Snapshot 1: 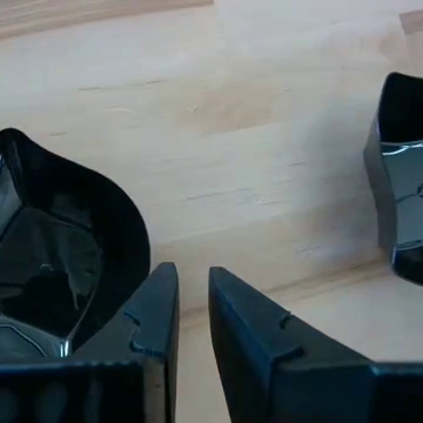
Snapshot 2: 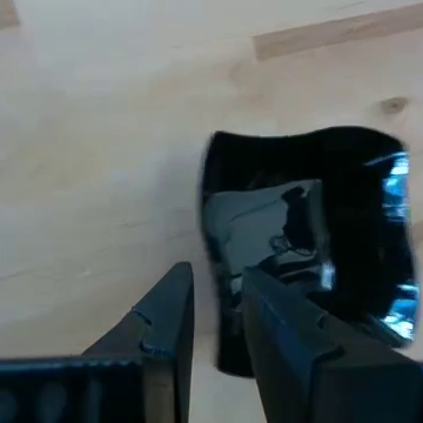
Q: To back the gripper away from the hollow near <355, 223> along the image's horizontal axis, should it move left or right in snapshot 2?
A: left
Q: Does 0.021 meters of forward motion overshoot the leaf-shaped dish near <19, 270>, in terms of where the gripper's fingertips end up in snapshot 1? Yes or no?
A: No
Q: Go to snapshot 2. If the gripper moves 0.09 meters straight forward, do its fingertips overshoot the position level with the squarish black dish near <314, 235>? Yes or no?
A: Yes
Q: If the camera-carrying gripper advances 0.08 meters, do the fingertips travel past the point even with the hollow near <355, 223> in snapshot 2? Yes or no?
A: Yes
